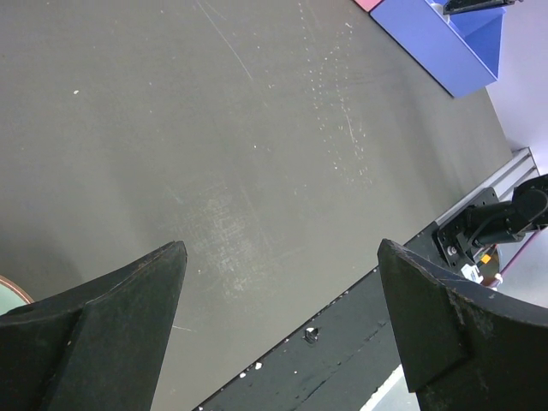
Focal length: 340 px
- Need depth of the point at x=285, y=26 from the camera. [centimetres]
- about 41.0 centimetres
- Out of the point at x=291, y=40 and the point at x=487, y=87, which is closer in?
- the point at x=291, y=40
- Of the point at x=501, y=309 and the point at x=156, y=284, which lies nearer to the camera?
- the point at x=501, y=309
- The point at x=448, y=317 is less than 6 centimetres from camera, true?
- no
- Report the depth value at the point at x=300, y=270. [centimetres]
- about 36.1 centimetres
- Report the point-to-point distance between the point at x=487, y=87 and the point at x=300, y=270. [centimetres]
- about 62.9 centimetres
- Tell me how far it is between the point at x=448, y=317 and the point at x=501, y=309. [centimetres]
- about 1.6 centimetres
